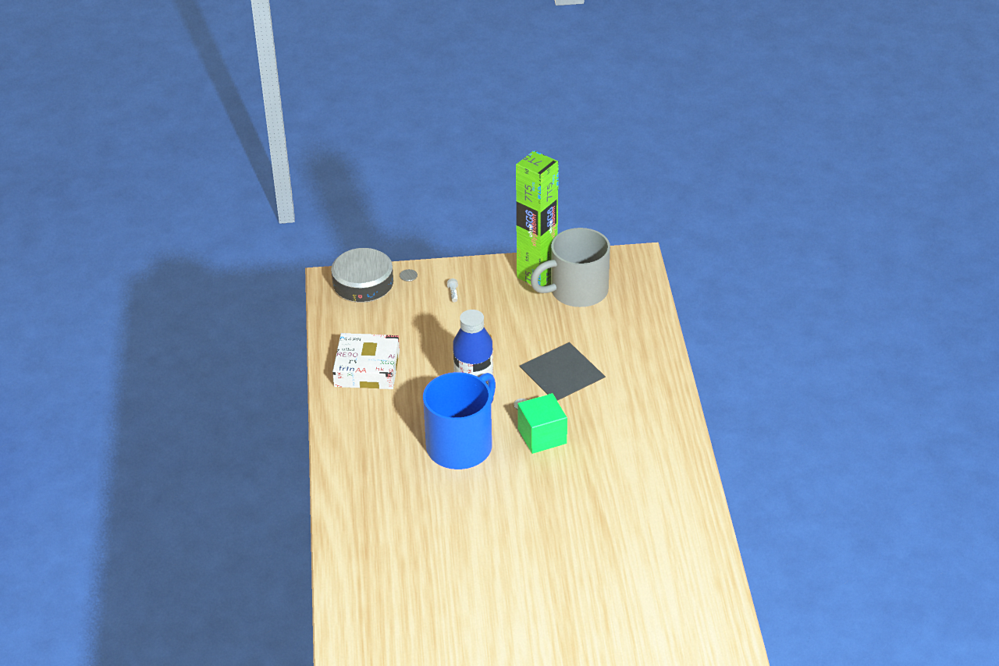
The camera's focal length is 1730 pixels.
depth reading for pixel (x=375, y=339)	229 cm
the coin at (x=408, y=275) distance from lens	243 cm
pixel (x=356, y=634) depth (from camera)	196 cm
